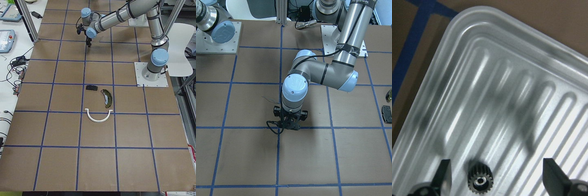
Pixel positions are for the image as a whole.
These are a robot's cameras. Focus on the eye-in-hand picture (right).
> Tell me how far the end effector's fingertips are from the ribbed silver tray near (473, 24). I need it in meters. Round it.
About 0.12 m
